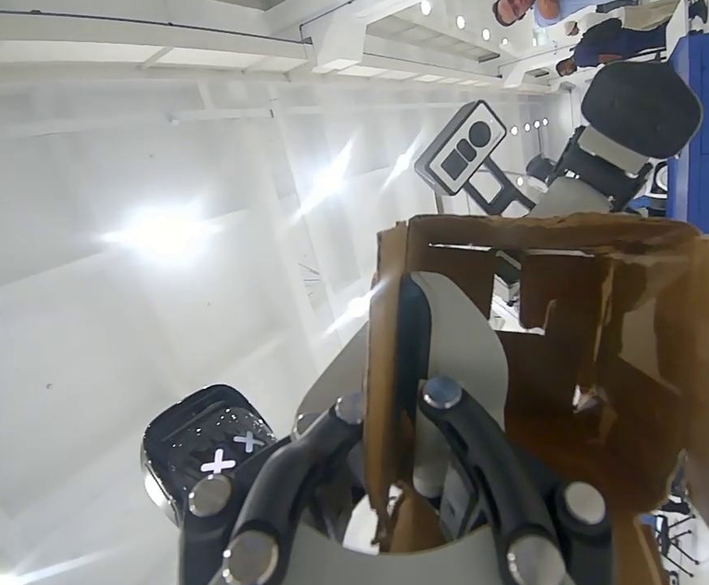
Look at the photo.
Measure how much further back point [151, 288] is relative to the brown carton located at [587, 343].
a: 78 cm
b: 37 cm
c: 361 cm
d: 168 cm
c
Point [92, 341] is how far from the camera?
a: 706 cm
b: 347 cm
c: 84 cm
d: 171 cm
b
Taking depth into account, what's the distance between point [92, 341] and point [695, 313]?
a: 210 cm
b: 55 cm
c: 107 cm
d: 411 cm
d
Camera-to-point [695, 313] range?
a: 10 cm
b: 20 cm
a
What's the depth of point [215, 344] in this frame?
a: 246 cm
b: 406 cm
b
